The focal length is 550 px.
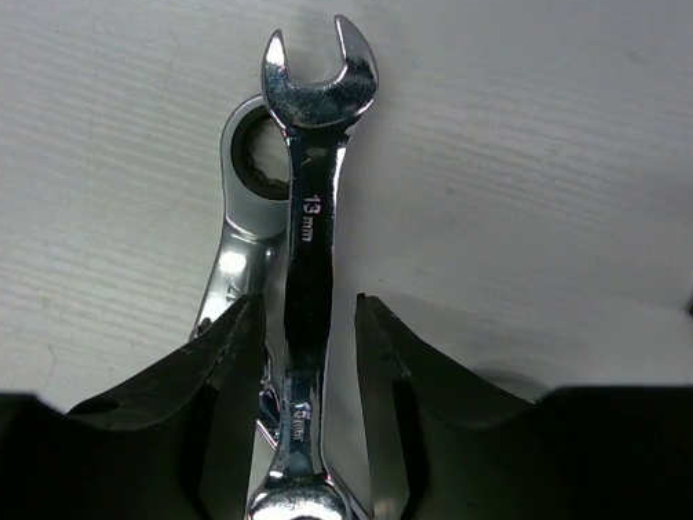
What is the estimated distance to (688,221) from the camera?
0.161 metres

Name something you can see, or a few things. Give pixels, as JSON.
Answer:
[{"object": "ring-ended ratchet wrench", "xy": [241, 199]}]

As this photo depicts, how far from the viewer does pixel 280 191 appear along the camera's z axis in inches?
5.82

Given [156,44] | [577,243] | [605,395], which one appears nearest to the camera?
[605,395]

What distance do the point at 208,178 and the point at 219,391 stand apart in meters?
0.085

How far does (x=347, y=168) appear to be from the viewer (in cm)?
15.3

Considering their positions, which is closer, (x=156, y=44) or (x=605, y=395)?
(x=605, y=395)

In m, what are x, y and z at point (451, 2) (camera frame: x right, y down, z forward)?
(0.027, -0.068, 0.141)

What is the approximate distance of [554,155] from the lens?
0.505ft

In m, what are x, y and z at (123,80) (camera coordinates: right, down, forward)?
(-0.062, -0.050, 0.144)

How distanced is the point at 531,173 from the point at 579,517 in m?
0.135

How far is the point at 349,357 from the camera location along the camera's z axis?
0.566 feet

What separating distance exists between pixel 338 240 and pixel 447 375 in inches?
3.04

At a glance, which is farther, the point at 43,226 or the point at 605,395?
the point at 43,226

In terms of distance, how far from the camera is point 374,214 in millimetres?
158

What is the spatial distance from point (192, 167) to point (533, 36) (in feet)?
0.328

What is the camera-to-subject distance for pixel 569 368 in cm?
17.5

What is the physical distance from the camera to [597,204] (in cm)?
15.9
